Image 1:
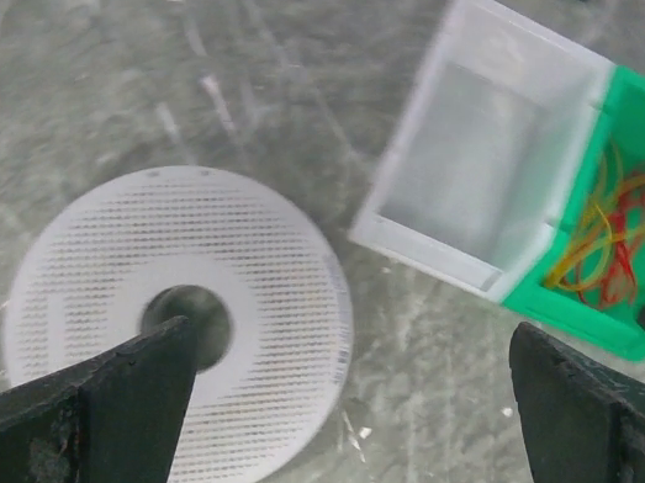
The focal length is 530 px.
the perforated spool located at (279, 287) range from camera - 0.331 m
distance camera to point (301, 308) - 0.330 m
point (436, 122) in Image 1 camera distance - 0.420 m
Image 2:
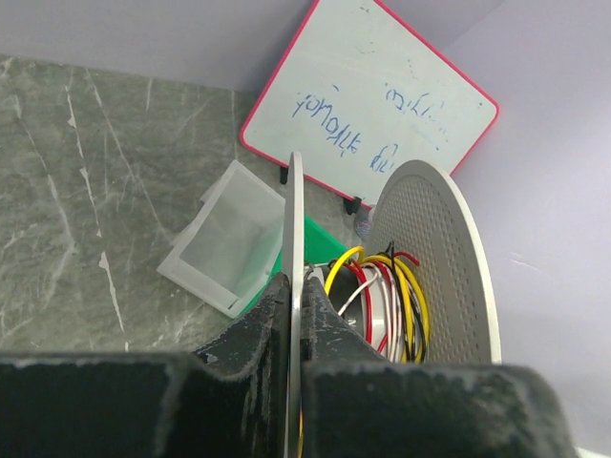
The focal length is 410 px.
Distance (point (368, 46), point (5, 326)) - 0.606 m
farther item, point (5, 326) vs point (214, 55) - point (214, 55)
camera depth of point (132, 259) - 0.527 m
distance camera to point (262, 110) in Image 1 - 0.412 m
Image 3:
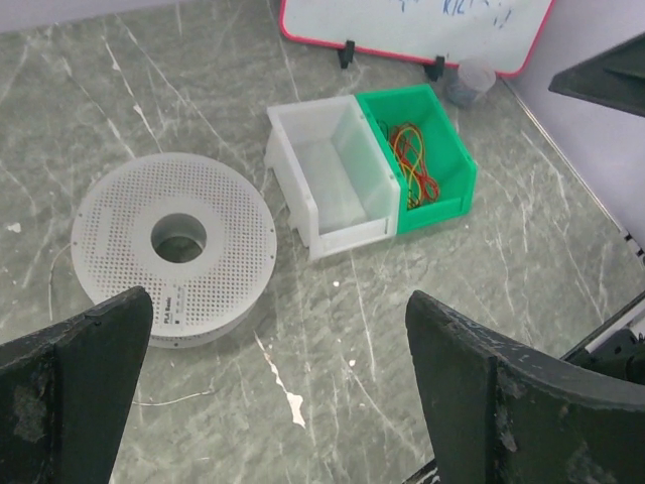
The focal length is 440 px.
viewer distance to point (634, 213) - 0.753 m
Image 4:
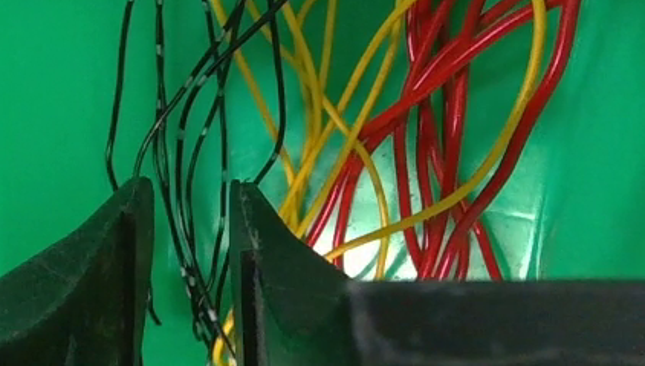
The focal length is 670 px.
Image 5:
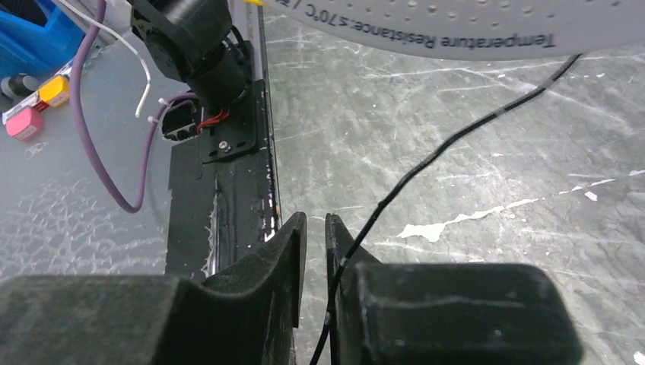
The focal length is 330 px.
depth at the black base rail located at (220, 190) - 0.354 m
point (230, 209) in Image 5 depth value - 0.341 m
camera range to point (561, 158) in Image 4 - 0.156 m
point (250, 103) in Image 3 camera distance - 0.603 m
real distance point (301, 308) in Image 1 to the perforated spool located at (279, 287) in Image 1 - 0.019 m
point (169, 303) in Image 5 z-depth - 0.033 m
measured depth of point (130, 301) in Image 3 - 0.128 m
